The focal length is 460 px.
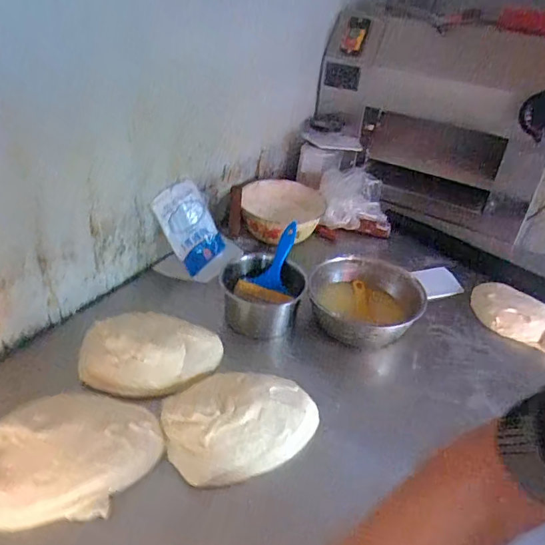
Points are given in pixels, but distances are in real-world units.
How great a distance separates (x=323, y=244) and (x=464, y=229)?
373mm

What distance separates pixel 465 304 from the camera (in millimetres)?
907

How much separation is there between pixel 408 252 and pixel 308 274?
344 mm

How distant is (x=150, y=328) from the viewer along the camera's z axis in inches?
27.72

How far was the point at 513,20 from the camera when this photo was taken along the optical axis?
812 mm

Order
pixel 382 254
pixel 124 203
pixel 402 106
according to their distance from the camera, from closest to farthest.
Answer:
pixel 124 203 < pixel 382 254 < pixel 402 106

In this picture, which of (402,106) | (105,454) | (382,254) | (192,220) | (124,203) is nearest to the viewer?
(105,454)

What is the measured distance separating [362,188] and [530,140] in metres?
0.38

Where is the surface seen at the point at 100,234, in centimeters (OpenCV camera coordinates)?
(-29.3, -6.5, 78.9)

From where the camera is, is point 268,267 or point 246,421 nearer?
point 246,421

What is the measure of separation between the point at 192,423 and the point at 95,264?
1.183ft

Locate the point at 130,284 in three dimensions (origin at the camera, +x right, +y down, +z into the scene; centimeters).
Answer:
(-27.4, 2.4, 89.3)

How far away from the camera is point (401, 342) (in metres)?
0.80

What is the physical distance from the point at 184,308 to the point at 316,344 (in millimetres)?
283

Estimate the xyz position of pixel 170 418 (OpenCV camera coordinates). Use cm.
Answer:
(-13.5, 19.3, 61.3)

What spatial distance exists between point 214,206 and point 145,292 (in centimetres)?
25.6

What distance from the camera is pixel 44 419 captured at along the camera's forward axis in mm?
581

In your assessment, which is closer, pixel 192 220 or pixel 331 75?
pixel 192 220

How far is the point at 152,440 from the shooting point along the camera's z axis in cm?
59.1

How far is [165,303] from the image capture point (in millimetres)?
918

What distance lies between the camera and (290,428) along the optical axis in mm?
618

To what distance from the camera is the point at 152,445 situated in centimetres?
58.8

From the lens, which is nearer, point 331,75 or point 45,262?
point 45,262
